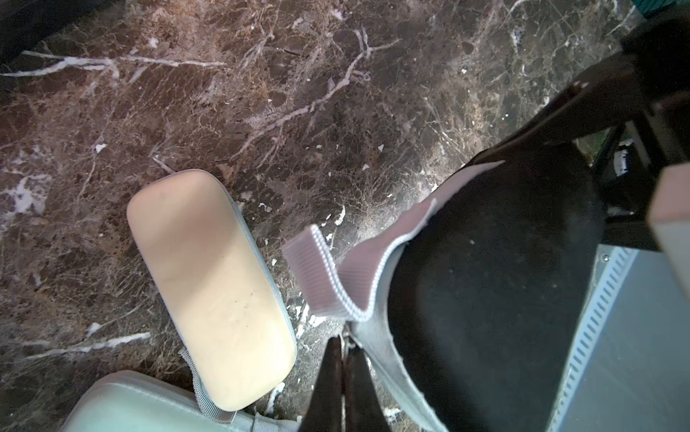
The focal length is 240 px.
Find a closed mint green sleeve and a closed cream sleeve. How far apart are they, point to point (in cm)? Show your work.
Closed mint green sleeve: pixel (130, 406), depth ≈ 17.3 cm
Closed cream sleeve: pixel (208, 284), depth ≈ 18.4 cm
Difference across the image ≈ 9.4 cm
Depth difference = 18.4 − 17.3 = 1.1 cm
Straight-line distance = √(difference across the image² + depth difference²) = √(9.4² + 1.1²) = 9.5 cm
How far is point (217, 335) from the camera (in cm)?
18.2
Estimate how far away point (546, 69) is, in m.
0.336
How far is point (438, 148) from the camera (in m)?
0.290
